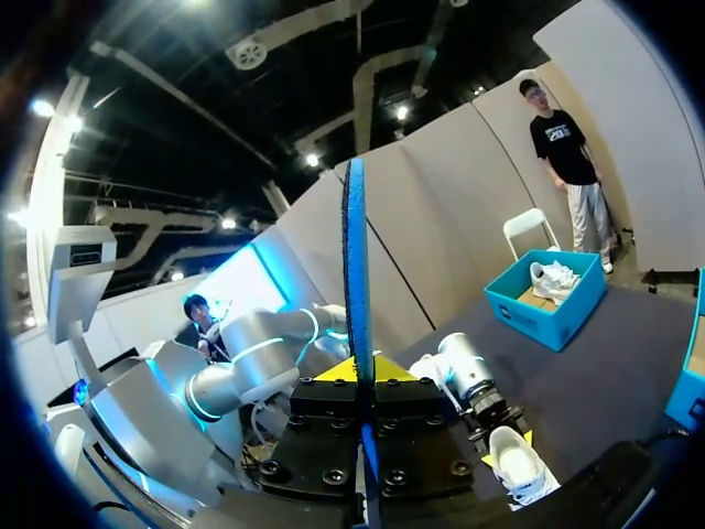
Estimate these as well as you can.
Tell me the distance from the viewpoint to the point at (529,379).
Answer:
0.46 m.
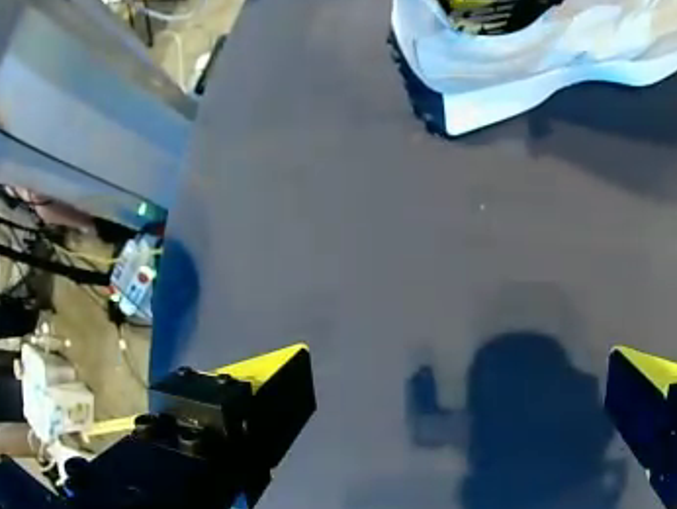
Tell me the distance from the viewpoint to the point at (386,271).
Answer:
0.29 m.
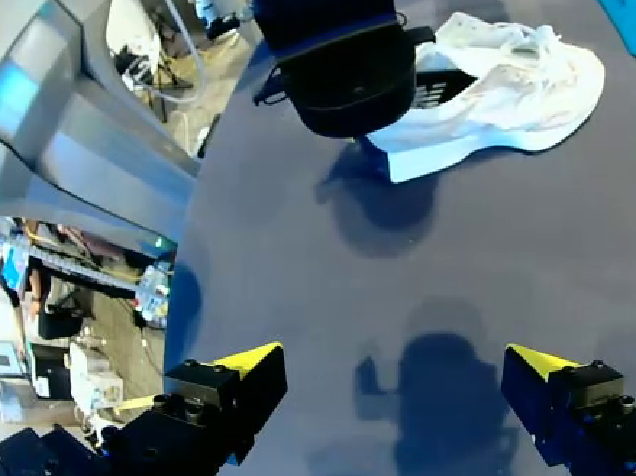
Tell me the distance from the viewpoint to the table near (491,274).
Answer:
0.24 m.
